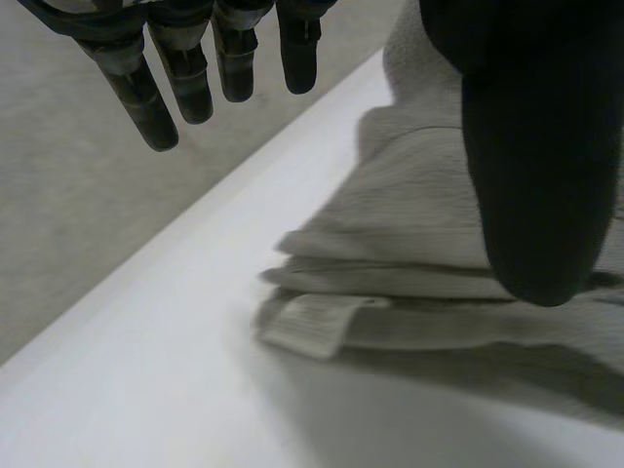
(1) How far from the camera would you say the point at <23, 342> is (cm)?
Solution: 58.4 centimeters.
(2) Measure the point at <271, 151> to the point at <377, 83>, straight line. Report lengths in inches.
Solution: 9.5 inches.
